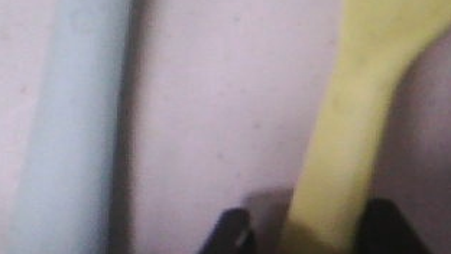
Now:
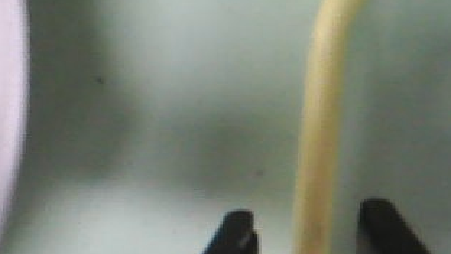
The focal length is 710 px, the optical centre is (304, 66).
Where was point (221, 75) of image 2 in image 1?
out of view
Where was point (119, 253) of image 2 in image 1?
out of view
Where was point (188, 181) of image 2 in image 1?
out of view
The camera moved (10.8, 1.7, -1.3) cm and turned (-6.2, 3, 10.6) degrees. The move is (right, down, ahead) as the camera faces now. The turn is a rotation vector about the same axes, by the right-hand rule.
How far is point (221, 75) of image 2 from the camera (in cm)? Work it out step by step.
In image 1: out of view, so can't triangulate
Depth by eye ≈ 15.2 cm
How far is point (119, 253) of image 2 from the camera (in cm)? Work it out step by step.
In image 1: out of view, so can't triangulate
Depth by eye ≈ 15.7 cm
